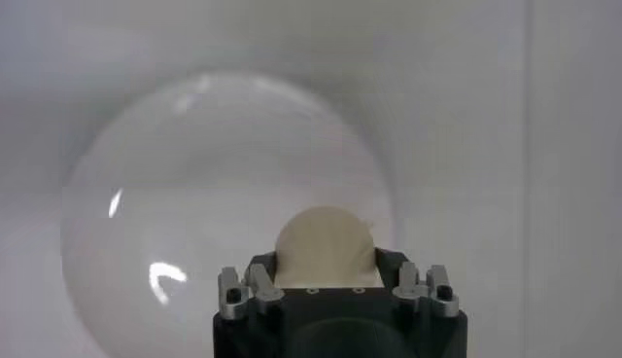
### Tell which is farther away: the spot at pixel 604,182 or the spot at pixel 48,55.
The spot at pixel 604,182

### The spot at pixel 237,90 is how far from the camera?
307 mm

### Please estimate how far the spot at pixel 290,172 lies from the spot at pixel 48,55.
247 mm

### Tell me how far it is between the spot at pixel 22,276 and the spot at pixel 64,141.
131 mm

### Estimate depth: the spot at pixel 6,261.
290 mm

